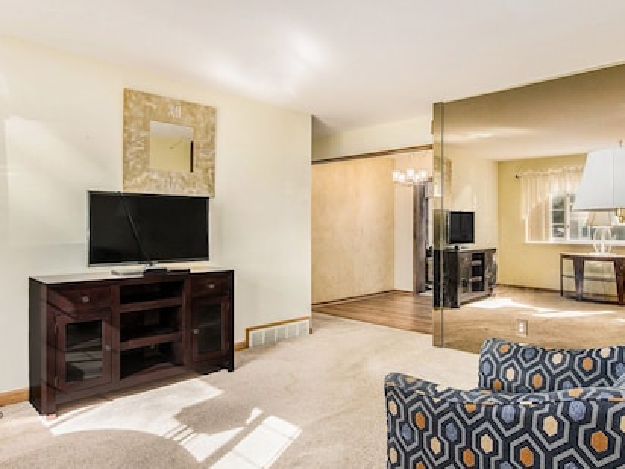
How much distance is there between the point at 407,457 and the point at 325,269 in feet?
17.5

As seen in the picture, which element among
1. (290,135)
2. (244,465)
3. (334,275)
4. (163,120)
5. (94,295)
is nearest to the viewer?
(244,465)

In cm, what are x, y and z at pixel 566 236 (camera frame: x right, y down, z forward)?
(233, 1, 408)

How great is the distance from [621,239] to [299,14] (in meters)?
3.22

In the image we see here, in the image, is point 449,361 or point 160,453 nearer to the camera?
point 160,453

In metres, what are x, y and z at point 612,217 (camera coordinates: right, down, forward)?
(2.52, -0.15, 3.74)

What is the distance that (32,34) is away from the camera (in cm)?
286

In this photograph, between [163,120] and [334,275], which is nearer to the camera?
[163,120]

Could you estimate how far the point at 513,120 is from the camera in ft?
13.2

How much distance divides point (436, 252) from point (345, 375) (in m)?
1.68

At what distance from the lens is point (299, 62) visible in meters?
3.30

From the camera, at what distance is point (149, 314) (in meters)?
3.33

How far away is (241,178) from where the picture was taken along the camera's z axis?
14.0ft

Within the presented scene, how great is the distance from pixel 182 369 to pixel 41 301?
106 cm

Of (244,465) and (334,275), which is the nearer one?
(244,465)

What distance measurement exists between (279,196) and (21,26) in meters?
2.52

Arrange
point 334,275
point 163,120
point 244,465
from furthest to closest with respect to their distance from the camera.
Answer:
point 334,275
point 163,120
point 244,465

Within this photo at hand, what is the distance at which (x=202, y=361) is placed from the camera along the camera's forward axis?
345 cm

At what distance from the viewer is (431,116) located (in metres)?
4.67

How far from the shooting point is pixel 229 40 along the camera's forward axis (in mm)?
2904

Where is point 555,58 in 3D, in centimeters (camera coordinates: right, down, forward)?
(180, -131, 326)

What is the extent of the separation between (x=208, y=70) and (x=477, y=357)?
333 centimetres

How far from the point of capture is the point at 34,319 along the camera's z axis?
116 inches
